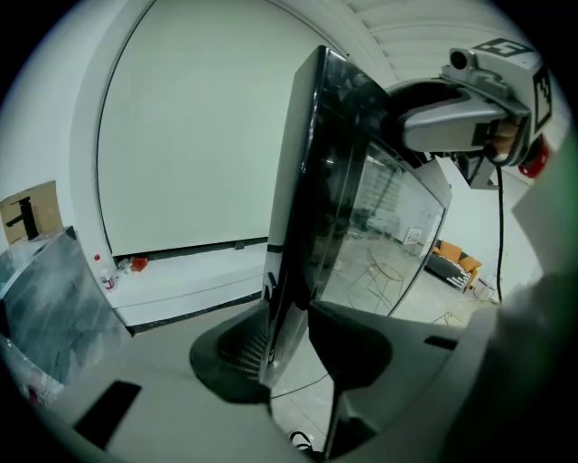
pixel (219, 150) depth = 67.9 cm.
depth at pixel (200, 136) = 58.0 cm.
pixel (243, 285) depth value = 95.4 cm.
camera depth of pixel (243, 194) = 88.4 cm.
distance camera to pixel (210, 207) = 78.1 cm.
camera-to-pixel (208, 127) distance = 58.1 cm.
pixel (194, 226) depth estimate = 75.8 cm.
